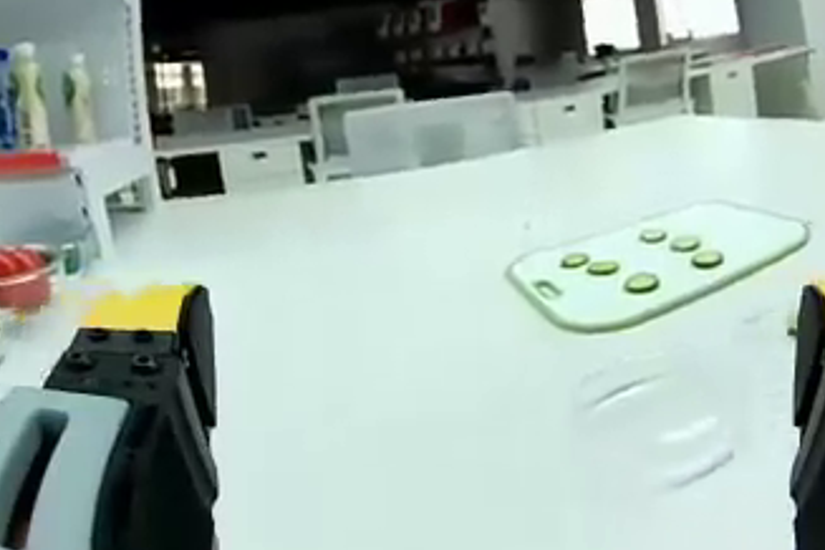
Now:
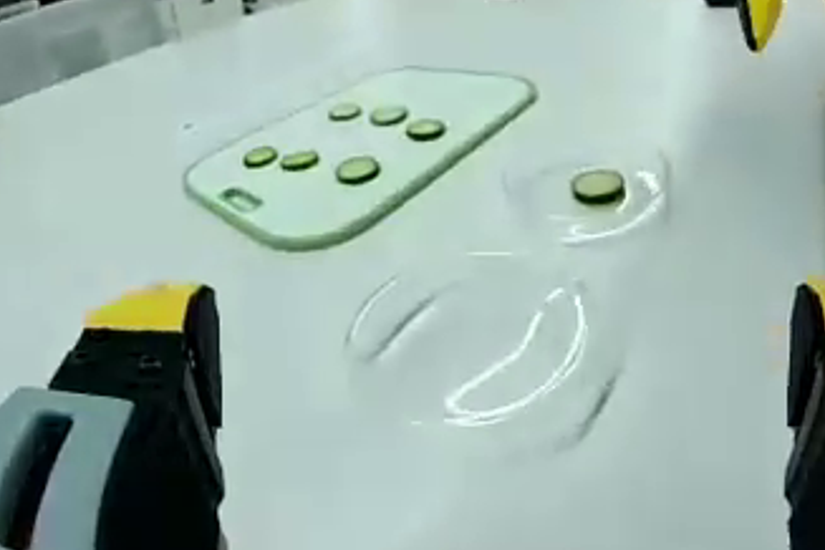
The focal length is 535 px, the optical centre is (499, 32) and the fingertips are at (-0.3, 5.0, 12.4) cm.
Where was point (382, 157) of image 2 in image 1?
[664, 276]
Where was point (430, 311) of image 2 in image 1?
[646, 386]
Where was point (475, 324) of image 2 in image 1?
[671, 401]
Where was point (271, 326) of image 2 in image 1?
[531, 380]
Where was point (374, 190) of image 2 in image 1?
[649, 299]
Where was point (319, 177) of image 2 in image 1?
[612, 283]
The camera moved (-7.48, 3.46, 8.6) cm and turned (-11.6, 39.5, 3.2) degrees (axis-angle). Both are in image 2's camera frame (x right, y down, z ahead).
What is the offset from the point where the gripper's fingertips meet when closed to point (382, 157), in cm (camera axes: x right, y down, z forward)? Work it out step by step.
Match in image 1: (664, 276)
Lens distortion: too large to triangulate
Estimated depth ~ 37.5 cm
Right of the camera ~ -8.6 cm
Down from the camera ~ 9.1 cm
From the fingertips = (right, down, depth) - fingertips = (-8.6, 9.1, 37.5) - (-0.3, 5.0, 12.4) = (-8.3, 4.1, 25.1) cm
Between the fingers? no
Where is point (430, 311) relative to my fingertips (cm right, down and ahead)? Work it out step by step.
Match in image 1: (646, 386)
Lens distortion: too large to triangulate
Estimated depth ~ 22.3 cm
Right of the camera ~ -3.2 cm
Down from the camera ~ 13.0 cm
From the fingertips = (right, down, depth) - fingertips = (-3.2, 13.0, 22.3) - (-0.3, 5.0, 12.4) = (-2.9, 8.0, 9.9) cm
Between the fingers? no
